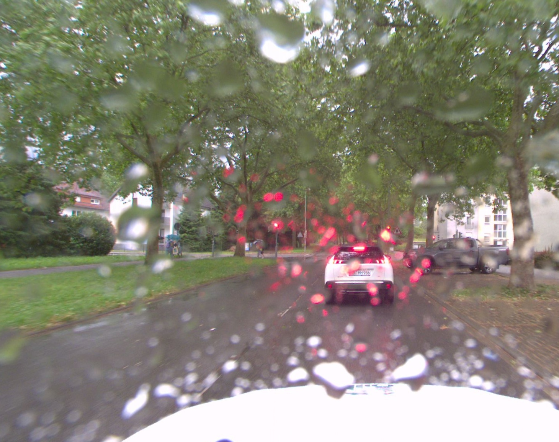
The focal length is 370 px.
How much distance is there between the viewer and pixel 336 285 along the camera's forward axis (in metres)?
8.93

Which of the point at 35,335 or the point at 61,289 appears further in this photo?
the point at 61,289

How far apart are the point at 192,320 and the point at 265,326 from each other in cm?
170

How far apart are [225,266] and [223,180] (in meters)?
14.8

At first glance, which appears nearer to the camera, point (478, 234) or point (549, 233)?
point (549, 233)

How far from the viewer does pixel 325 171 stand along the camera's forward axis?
1346 inches

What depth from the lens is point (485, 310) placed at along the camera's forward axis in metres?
7.42

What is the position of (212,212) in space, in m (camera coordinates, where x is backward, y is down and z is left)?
(-62.08, -1.20, 9.65)

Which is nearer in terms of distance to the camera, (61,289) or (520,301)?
(520,301)

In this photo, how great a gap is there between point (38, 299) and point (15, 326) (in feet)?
8.77

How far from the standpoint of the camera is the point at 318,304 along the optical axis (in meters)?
9.01

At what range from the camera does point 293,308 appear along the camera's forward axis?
886cm

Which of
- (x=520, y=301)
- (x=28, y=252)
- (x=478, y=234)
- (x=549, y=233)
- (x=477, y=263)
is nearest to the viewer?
(x=520, y=301)

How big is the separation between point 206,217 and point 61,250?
901 inches

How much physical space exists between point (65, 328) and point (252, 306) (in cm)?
360

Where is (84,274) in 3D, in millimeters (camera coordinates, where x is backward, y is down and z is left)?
(-15824, 2046, 7066)

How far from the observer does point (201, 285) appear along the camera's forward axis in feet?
46.4

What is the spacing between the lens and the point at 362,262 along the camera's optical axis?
877 cm

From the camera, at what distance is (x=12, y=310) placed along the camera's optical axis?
841 cm

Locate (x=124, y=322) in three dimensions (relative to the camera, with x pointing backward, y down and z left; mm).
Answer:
(-8160, 2027, 2959)

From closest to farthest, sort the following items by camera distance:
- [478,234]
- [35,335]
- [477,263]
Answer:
[35,335] → [477,263] → [478,234]

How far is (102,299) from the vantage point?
9.88 metres

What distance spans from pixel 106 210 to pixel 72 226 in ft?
133
